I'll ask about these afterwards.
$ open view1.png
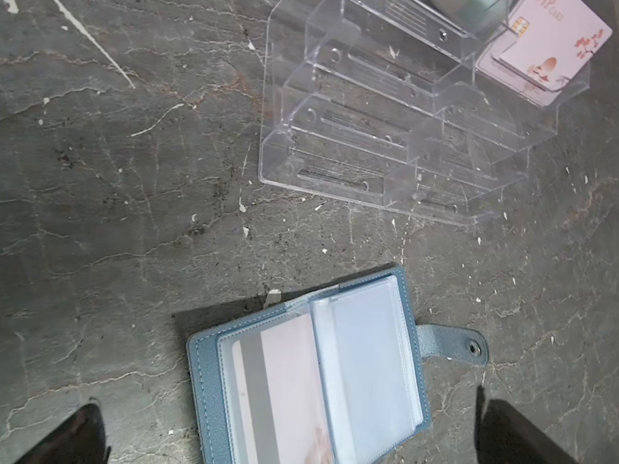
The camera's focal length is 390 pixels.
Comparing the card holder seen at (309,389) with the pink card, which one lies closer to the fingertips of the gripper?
card holder
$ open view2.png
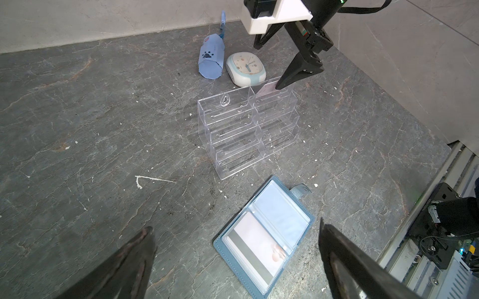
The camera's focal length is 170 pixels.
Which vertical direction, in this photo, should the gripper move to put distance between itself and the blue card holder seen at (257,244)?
up
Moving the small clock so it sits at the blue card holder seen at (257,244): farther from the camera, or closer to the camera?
closer
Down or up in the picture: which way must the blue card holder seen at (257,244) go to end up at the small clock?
up
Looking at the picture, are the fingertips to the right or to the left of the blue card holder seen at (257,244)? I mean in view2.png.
left
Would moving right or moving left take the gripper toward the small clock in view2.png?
right
